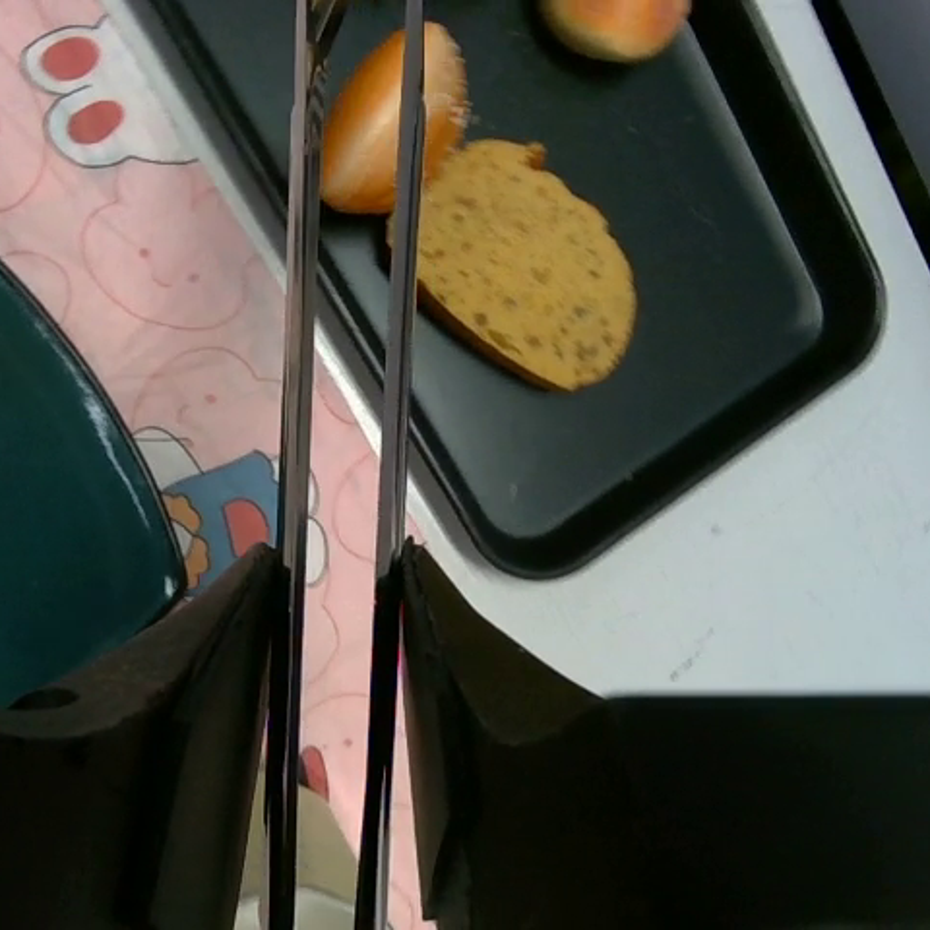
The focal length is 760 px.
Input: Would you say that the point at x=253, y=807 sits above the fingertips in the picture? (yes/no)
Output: No.
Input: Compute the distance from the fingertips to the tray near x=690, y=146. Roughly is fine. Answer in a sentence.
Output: It's 12 inches.
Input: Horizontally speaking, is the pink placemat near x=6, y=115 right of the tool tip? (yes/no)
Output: no
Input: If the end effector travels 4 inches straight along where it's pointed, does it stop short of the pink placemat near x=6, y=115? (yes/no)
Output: yes
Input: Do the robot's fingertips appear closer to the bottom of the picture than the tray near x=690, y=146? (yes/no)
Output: Yes.
